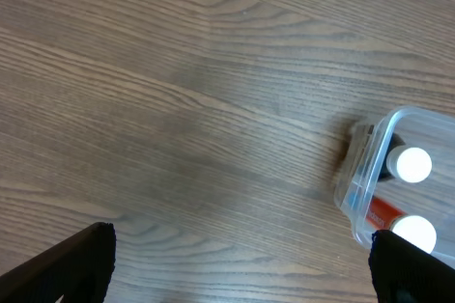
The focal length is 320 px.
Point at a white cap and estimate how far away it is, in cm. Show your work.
Location: (409, 159)
Edges: (409, 146), (409, 181)
Apparent span = 181 - 146 = 35 px
Real span ~ 3.0 cm
Distance = focal length * real span / apparent span = 320 * 3.0 / 35 = 27.4 cm
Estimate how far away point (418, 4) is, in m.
0.371
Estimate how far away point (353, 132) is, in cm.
37.3
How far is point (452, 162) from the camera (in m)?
0.379
